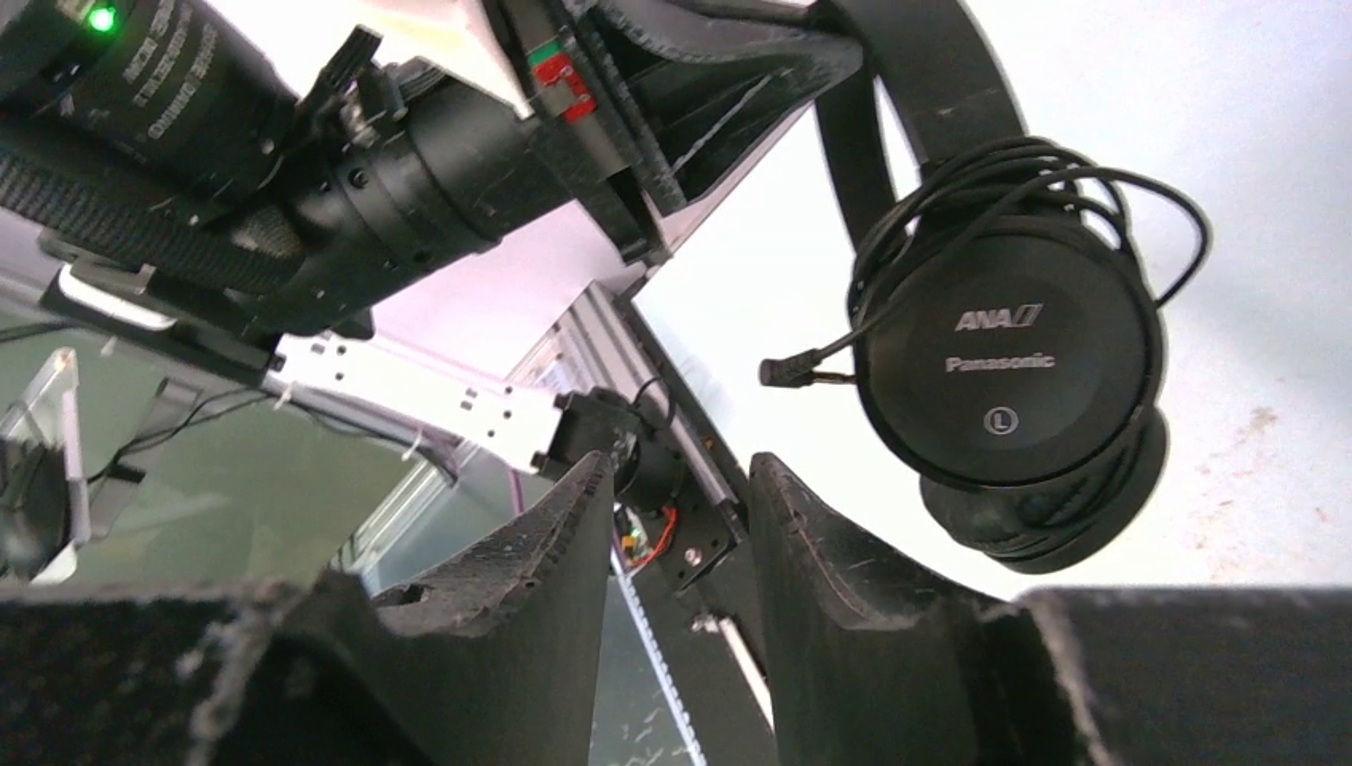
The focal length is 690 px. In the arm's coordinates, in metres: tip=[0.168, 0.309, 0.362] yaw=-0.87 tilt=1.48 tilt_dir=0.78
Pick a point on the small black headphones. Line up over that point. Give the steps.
Small black headphones: at (1006, 335)
Going straight down, the gripper lands at: (1074, 677)
Offset right in the picture ~ 0.064 m, after correcting for the viewing angle (in raw pixels, the point is left of the landing spot)
Offset up in the picture ~ 0.027 m
Picture right, in the arm's axes = (cos(yaw), sin(yaw)) = (cos(-0.87), sin(-0.87)) = (0.645, -0.764)
Picture up, in the arm's axes = (-sin(yaw), cos(yaw)) = (0.764, 0.645)
Move = offset right * picture right + offset up * picture up = 0.064 * (0.645, -0.764) + 0.027 * (0.764, 0.645) = (0.062, -0.031) m
New position = tip + move = (0.168, 0.309) + (0.062, -0.031) = (0.230, 0.278) m
Length of the move = sqrt(0.062**2 + (-0.031)**2) = 0.069 m
Lined up already (within 0.02 m)? 0.069 >= 0.02, so no
